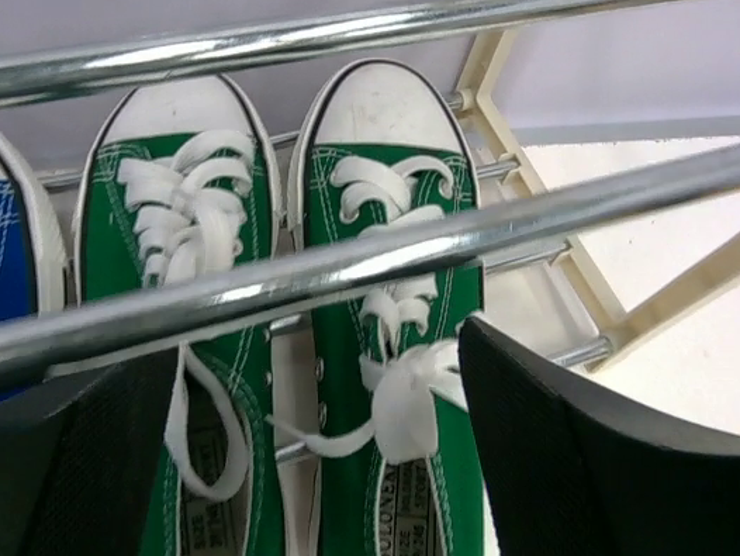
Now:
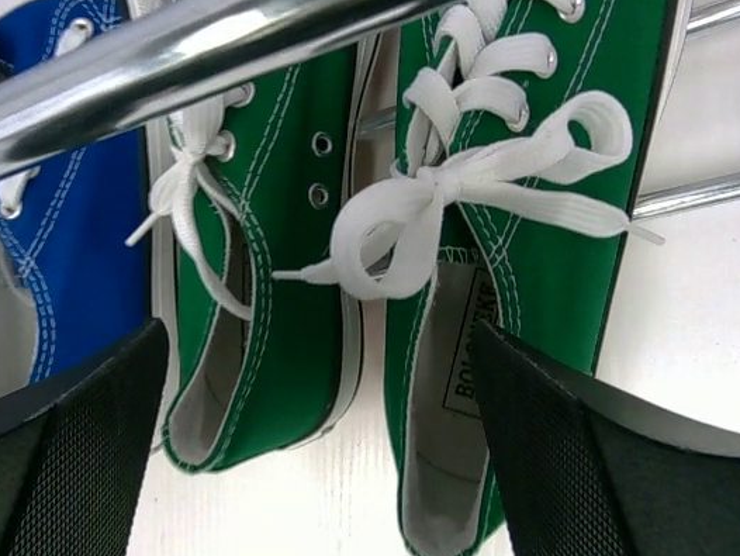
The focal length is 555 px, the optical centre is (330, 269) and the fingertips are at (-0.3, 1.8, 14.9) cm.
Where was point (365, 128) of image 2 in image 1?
[273, 326]
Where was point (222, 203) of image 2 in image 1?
[209, 377]
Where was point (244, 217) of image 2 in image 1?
[235, 387]
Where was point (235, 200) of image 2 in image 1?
[220, 373]
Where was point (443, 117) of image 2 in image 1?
[394, 324]
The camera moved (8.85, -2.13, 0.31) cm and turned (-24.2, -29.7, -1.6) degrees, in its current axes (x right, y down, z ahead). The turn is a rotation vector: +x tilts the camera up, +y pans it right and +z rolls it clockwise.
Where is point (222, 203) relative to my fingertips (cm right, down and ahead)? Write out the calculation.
Match in image 1: (209, 377)
Lens distortion: small
Corrected for the turn = (209, 377) rotated by (24.2, 29.7, 1.6) degrees = (509, 134)
Parallax in x = 509 - 222 = 287 px
Pixels from centre = 509 - 330 = 179 px
Depth = (focal length * move right - pixels from centre * move ahead) / parallax = (555 * 8.85 - 179 * 0.31) / 287 = (4911.75 - 55.49) / 287 = 4856.26 / 287 = 16.9 cm
Right of the camera = (x - centre x) * depth / focal length = (222 - 330) * 16.9 / 555 = -3.3 cm
Down from the camera = (y - centre y) * depth / focal length = (203 - 269) * 16.9 / 555 = -2.0 cm
From the fingertips = (right, down, depth) - fingertips = (-3.3, -2.0, 16.9) - (-0.3, 1.8, 14.9) = (-3.0, -3.8, 2.0) cm
Would closing now pinch that exact spot? no
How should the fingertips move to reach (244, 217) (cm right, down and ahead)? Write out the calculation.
Match in image 1: (235, 387)
Lens distortion: small
Corrected for the turn = (235, 387) rotated by (24.2, 29.7, 1.6) degrees = (537, 145)
Parallax in x = 537 - 244 = 293 px
Pixels from centre = 537 - 330 = 207 px
Depth = (focal length * move right - pixels from centre * move ahead) / parallax = (555 * 8.85 - 207 * 0.31) / 293 = (4911.75 - 64.17) / 293 = 4847.58 / 293 = 16.5 cm
Right of the camera = (x - centre x) * depth / focal length = (244 - 330) * 16.5 / 555 = -2.6 cm
Down from the camera = (y - centre y) * depth / focal length = (217 - 269) * 16.5 / 555 = -1.5 cm
From the fingertips = (right, down, depth) - fingertips = (-2.6, -1.5, 16.5) - (-0.3, 1.8, 14.9) = (-2.3, -3.3, 1.6) cm
Would closing now pinch that exact spot? no
